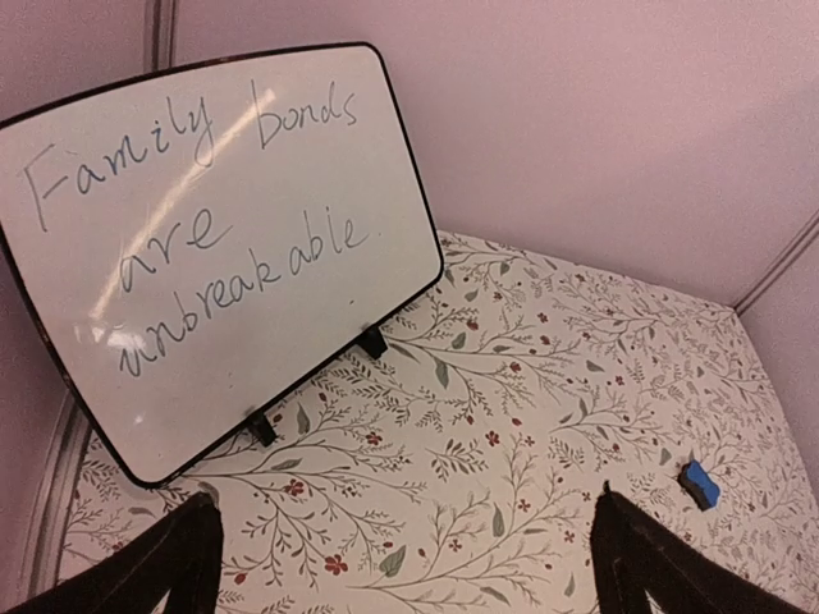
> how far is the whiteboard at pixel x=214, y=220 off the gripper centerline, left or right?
left 15.3 centimeters
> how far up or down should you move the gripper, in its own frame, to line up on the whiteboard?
up 0.7 centimeters
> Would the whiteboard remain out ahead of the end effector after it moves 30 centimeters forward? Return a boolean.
false
